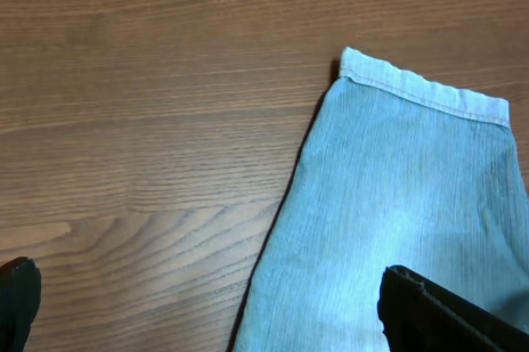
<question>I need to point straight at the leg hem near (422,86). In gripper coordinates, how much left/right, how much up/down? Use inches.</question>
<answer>It's 8.8 in to the right and 1.6 in down in the gripper's frame.</answer>
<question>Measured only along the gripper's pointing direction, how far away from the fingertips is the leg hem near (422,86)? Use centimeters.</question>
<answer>Roughly 31.2 cm ahead of the tips.</answer>
